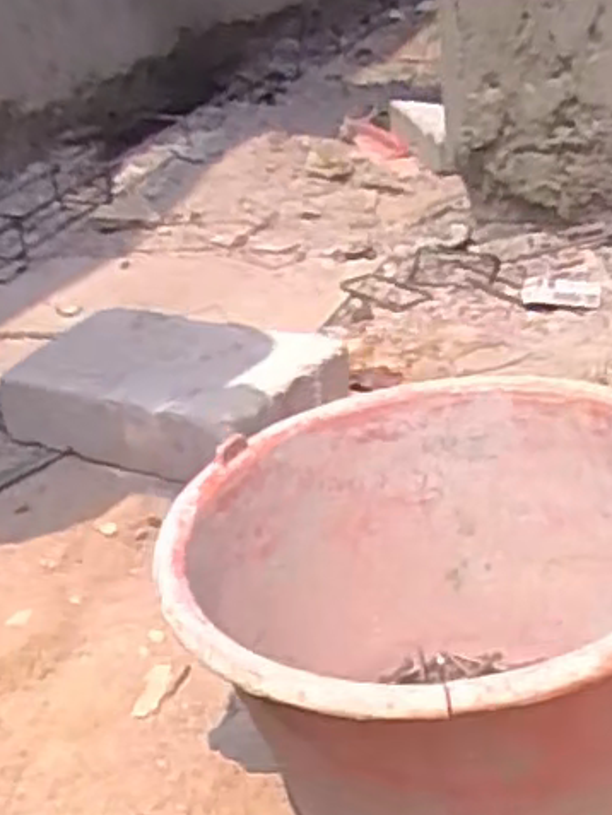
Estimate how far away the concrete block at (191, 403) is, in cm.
107.9
